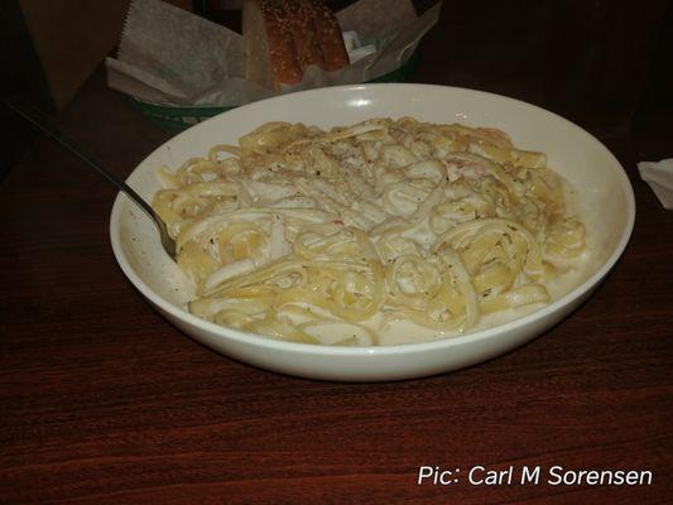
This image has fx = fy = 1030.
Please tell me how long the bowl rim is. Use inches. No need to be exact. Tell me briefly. Around 9 inches long.
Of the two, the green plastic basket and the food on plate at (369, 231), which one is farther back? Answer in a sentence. It would be the green plastic basket.
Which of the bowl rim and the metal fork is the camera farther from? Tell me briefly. The metal fork, by depth.
